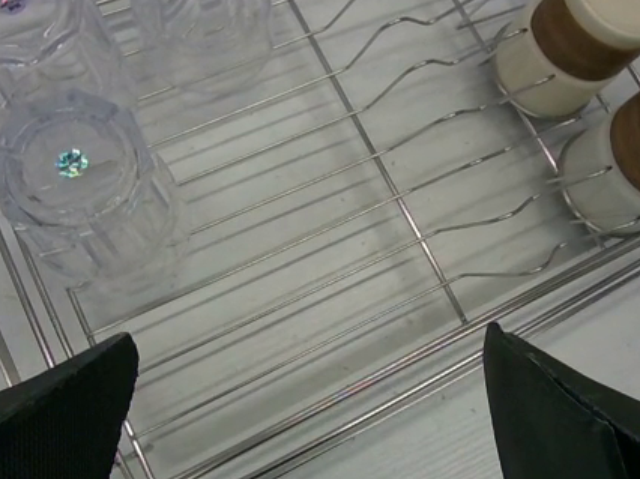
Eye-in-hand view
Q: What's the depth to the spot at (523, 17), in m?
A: 0.358 metres.
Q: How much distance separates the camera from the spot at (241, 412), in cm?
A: 33.4 centimetres.
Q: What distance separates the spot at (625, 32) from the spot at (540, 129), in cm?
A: 10.3 centimetres.
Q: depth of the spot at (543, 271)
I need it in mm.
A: 380 millimetres.
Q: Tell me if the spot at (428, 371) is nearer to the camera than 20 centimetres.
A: No.
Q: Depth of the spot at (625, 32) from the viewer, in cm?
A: 30.9 centimetres.
